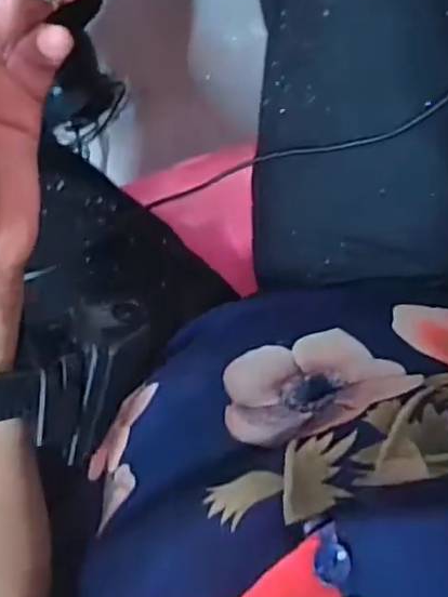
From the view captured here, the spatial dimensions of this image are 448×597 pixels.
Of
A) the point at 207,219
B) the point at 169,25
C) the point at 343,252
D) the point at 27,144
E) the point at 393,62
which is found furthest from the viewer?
the point at 169,25

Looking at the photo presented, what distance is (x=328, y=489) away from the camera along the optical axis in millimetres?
274

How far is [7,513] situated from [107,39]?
0.659m

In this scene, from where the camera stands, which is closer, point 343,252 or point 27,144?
point 27,144

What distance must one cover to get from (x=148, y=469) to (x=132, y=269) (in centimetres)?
13.6

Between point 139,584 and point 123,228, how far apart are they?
0.713 feet

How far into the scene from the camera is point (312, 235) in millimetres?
412

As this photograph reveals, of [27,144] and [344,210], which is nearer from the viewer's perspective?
[27,144]

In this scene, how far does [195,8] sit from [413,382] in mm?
623

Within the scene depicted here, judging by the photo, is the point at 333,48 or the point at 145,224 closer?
the point at 333,48

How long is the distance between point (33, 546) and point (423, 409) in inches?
6.98

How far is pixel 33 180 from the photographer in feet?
0.827

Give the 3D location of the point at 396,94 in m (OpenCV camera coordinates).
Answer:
(0.109, -0.129, 0.374)

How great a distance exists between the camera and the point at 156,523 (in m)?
0.325

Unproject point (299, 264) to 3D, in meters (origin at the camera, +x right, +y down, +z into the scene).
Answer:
(0.050, -0.025, 0.419)

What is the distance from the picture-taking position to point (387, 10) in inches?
14.01

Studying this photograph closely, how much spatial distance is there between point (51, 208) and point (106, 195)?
0.049 metres

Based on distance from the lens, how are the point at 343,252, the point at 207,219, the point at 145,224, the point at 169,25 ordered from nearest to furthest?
the point at 343,252
the point at 145,224
the point at 207,219
the point at 169,25

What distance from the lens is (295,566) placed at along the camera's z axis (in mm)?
223

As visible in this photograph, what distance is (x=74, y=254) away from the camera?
41.7 centimetres

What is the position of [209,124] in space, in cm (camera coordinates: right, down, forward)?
(-2.0, -23.2, 80.5)

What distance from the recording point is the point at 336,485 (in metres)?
0.275

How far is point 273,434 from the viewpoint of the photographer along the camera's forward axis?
1.009 ft
